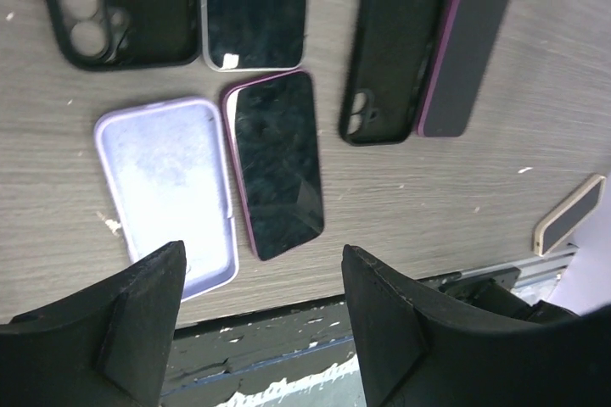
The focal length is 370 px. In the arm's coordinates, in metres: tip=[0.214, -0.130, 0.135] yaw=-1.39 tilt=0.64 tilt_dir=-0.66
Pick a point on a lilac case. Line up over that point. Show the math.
Lilac case: at (159, 143)
Spot straight below the gripper: (177, 162)
Gap right in the image ≈ -0.010 m
Gap up in the image ≈ 0.014 m
Image right, in the arm's axes = (cos(yaw), sin(yaw)) = (cos(-1.39), sin(-1.39)) = (0.180, -0.984)
Image up, in the arm's axes = (-sin(yaw), cos(yaw)) = (0.984, 0.180)
Move = gap right · image right + gap up · image up = -0.010 · (0.180, -0.984) + 0.014 · (0.984, 0.180) = (0.012, 0.012) m
New position = tip + move = (0.214, -0.130) + (0.012, 0.012) = (0.226, -0.118) m
Length of the move = √(0.012² + 0.012²) = 0.017 m
Lined up already (within 0.02 m)? 0.017 < 0.02, so yes
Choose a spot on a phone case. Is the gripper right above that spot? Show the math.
Phone case: at (397, 23)
Spot straight below the gripper: (177, 162)
Gap right in the image ≈ 0.175 m
Gap up in the image ≈ 0.083 m
Image right, in the arm's axes = (cos(yaw), sin(yaw)) = (cos(-1.39), sin(-1.39)) = (0.180, -0.984)
Image up, in the arm's axes = (-sin(yaw), cos(yaw)) = (0.984, 0.180)
Move = gap right · image right + gap up · image up = 0.175 · (0.180, -0.984) + 0.083 · (0.984, 0.180) = (0.113, -0.157) m
New position = tip + move = (0.214, -0.130) + (0.113, -0.157) = (0.327, -0.287) m
Length of the move = √(0.113² + (-0.157)²) = 0.193 m
Lined up (within 0.02 m)? 0.193 ≥ 0.02, so no
